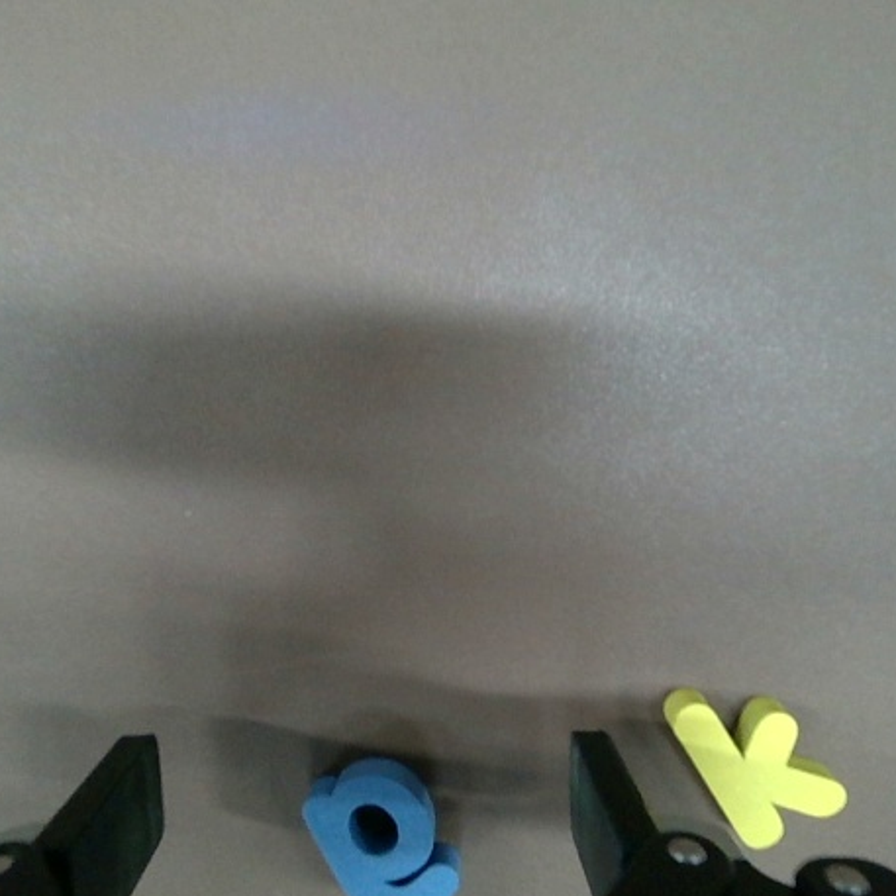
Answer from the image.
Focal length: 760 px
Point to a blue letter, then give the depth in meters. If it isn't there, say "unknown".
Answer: (383, 838), 0.156 m
